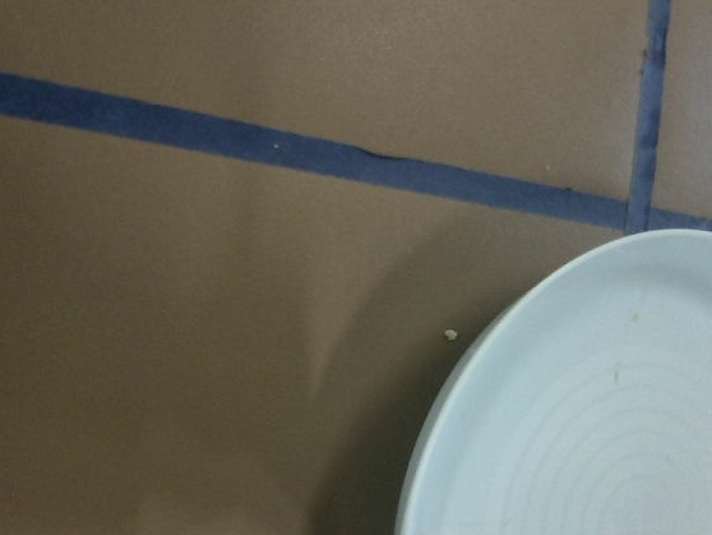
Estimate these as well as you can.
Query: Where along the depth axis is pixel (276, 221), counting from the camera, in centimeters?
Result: About 15.7cm.
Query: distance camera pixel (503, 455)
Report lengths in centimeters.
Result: About 17.5cm.
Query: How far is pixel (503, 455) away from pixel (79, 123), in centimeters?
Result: About 14.5cm.
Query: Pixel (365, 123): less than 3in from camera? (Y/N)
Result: N.
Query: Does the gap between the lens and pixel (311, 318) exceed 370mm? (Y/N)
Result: N.
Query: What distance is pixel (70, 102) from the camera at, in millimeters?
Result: About 139mm.
